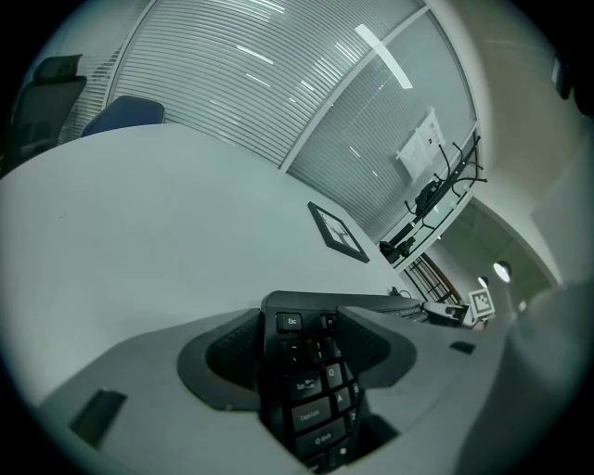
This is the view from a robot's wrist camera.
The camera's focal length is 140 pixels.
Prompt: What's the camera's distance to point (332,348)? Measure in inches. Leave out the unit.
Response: 3.7

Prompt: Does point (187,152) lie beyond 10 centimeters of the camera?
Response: yep

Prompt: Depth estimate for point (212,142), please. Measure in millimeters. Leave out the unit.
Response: 398

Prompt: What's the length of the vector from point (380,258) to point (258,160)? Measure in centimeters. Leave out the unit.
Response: 65.1

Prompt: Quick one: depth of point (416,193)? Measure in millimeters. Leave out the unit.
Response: 915

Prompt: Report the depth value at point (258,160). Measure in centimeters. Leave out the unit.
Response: 55.1

